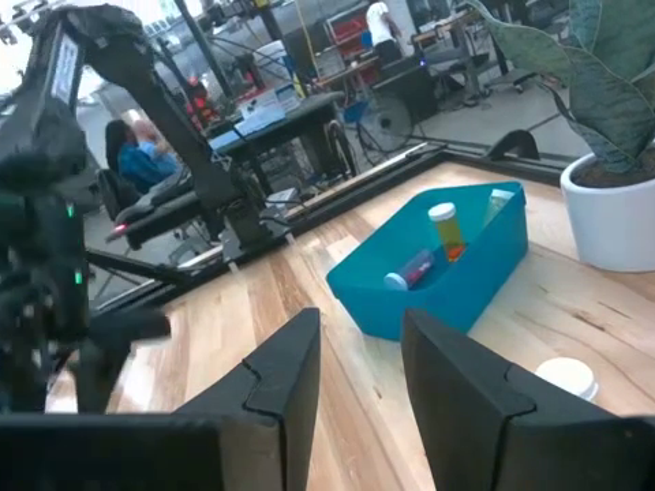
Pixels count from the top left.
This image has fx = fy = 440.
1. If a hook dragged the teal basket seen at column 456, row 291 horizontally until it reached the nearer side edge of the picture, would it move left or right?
right
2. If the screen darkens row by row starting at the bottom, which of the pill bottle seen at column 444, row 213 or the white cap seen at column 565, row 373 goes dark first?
the white cap
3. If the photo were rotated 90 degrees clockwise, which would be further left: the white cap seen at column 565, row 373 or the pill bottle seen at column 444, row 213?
the white cap
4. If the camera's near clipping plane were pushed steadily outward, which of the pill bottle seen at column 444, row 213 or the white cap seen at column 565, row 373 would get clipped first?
the white cap
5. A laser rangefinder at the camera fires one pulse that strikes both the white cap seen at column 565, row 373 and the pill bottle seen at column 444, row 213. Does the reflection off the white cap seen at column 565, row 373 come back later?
no
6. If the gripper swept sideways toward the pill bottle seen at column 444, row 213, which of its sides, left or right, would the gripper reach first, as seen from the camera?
left
